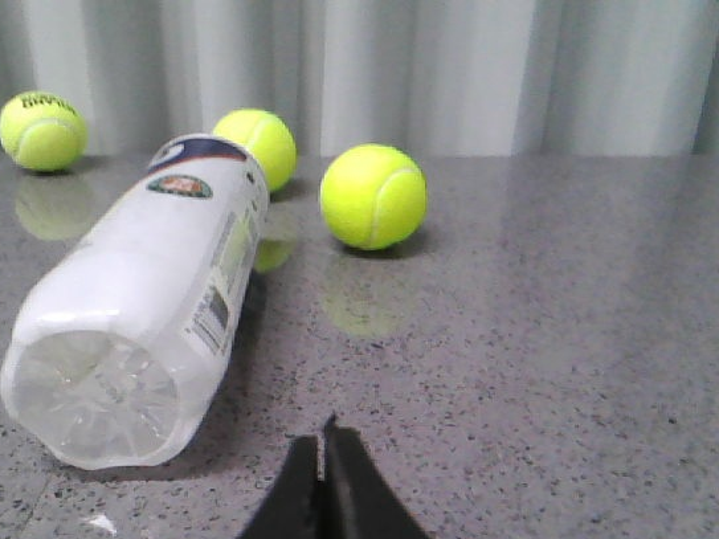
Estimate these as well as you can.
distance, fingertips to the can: 11 cm
